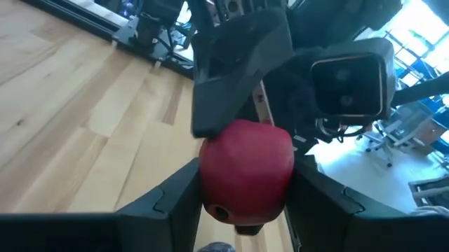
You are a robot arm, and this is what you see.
| estimated width of the speckled red fruit (centimetres) | 3.6 |
